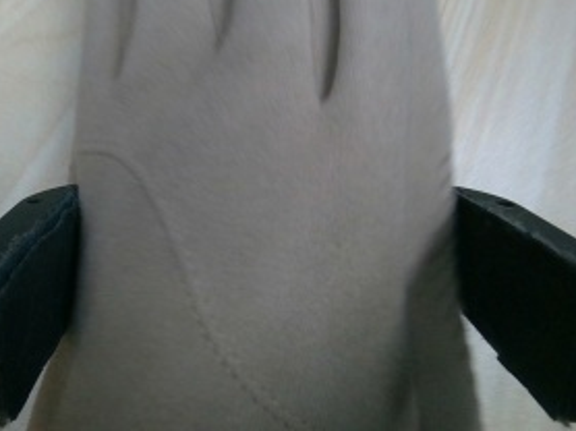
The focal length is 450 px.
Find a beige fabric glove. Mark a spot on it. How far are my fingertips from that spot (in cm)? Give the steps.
Where the fingertips would meet: at (260, 212), depth ≈ 11.4 cm
Beige fabric glove: at (268, 309), depth ≈ 8.4 cm
Forward = object depth - fingertip depth = 8.4 - 11.4 = -3.0 cm
Right of the fingertips ≈ -0.1 cm
Down from the fingertips ≈ 1.6 cm
Straight-line distance = sqrt(forward^2 + right^2 + down^2) = sqrt((-3.0)^2 + (-0.1)^2 + 1.6^2) = 3.4 cm
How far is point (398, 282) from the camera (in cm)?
8.8
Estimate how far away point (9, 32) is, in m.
0.13
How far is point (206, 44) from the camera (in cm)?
10.8
